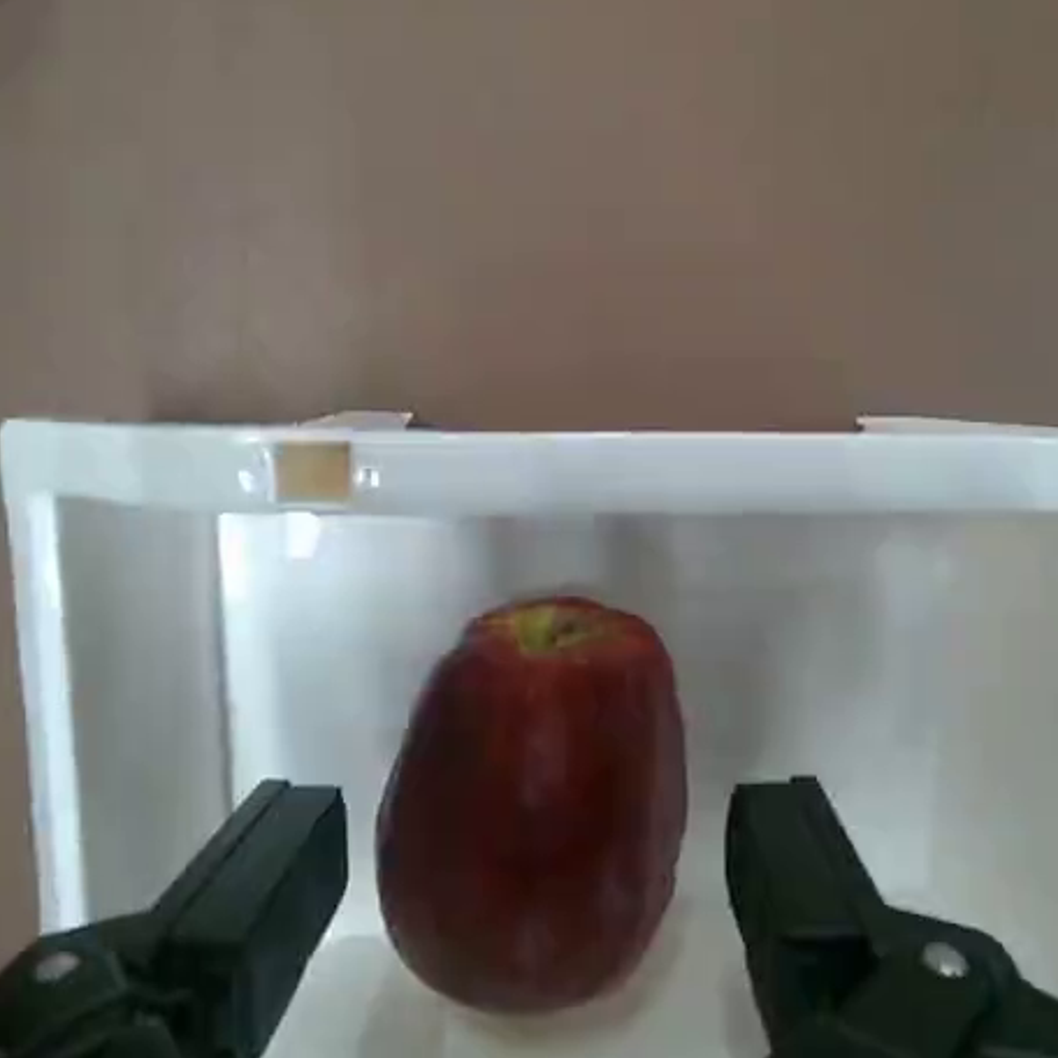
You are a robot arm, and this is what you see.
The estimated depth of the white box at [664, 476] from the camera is 12.5 cm.
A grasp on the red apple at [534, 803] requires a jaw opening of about 6.6 cm.
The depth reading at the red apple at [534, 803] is 17.4 cm.
